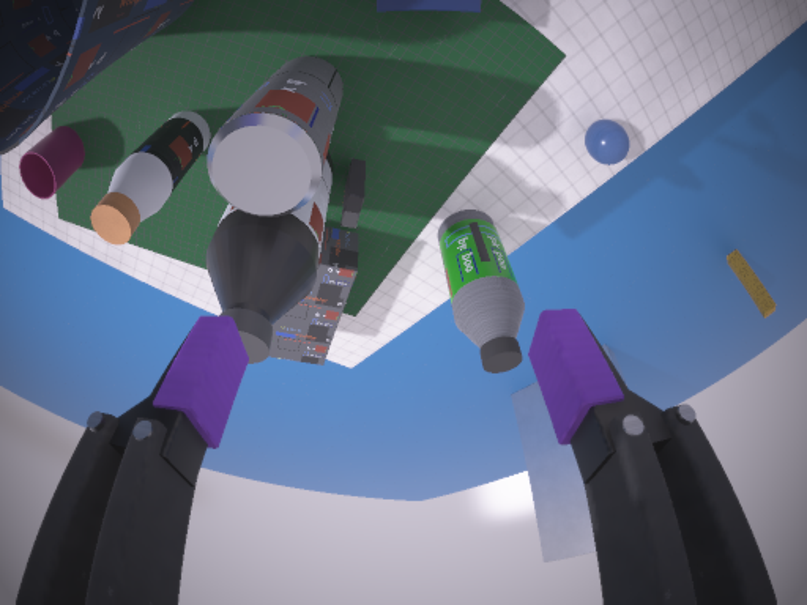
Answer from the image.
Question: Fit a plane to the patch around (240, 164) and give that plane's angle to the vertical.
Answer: About 90°

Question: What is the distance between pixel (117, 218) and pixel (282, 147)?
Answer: About 11.5 cm

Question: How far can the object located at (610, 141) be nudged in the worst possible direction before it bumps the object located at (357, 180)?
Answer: About 18.4 cm

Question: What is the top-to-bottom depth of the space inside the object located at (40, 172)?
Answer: About 4.2 cm

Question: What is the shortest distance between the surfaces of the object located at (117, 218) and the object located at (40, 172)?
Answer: About 9.9 cm

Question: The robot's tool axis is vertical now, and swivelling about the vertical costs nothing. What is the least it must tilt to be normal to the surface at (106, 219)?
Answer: About 0°

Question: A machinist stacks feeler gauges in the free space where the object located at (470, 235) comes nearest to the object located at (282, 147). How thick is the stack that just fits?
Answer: About 14.4 cm

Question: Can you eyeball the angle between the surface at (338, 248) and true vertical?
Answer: About 0°

